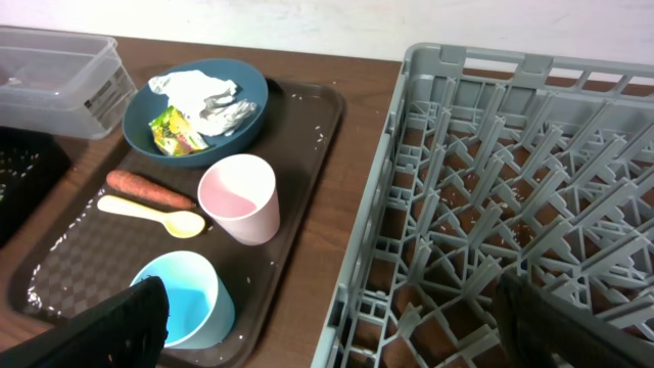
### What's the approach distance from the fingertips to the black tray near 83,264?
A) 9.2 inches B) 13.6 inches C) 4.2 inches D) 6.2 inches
A)

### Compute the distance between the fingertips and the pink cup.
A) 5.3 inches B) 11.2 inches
B)

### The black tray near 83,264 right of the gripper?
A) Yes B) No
B)

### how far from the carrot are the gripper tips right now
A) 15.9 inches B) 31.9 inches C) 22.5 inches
A)

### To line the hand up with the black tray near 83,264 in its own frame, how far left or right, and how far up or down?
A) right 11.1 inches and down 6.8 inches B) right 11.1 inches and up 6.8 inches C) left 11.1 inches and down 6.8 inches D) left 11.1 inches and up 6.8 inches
C)

